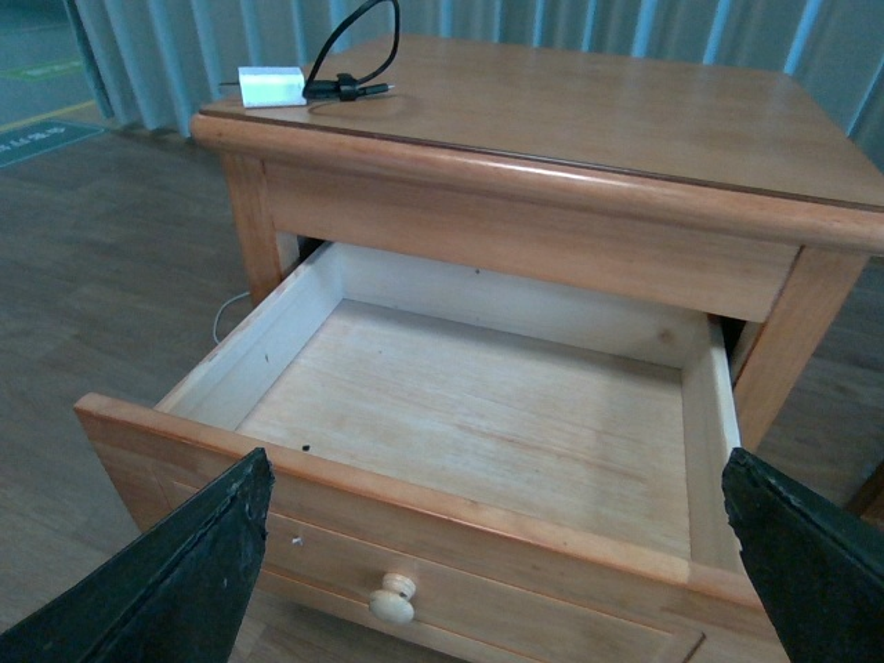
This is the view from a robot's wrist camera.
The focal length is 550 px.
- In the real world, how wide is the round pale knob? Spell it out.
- Two centimetres.
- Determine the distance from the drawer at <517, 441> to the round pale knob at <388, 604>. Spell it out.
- Eighteen centimetres.
